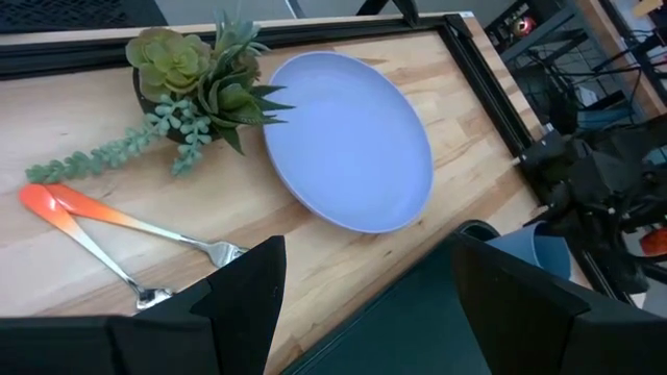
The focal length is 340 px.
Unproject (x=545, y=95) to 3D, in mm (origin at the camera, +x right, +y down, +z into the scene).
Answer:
(1443, -662, 2311)

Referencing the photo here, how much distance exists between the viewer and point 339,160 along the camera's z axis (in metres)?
0.440

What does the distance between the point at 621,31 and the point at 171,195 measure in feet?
7.008

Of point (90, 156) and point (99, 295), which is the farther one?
point (90, 156)

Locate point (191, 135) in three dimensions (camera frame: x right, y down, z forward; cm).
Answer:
(-12.4, -4.7, 28.6)

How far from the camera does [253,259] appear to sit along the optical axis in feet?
0.280

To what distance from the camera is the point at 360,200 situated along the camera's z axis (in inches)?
17.12

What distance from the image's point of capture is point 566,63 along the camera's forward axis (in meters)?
2.622

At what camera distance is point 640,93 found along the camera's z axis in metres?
1.566

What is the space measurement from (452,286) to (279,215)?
262mm

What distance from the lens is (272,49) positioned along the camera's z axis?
0.448m

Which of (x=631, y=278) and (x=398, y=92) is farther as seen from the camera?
(x=398, y=92)

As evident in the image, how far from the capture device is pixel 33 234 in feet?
0.855

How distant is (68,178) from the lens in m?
0.284

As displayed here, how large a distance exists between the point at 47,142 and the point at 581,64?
10.757ft

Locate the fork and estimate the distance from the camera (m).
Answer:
[167,234], 0.307 m

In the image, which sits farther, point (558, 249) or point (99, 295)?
point (558, 249)

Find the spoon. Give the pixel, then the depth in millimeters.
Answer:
(104,258), 277 millimeters

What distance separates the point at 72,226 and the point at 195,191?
10.2 cm
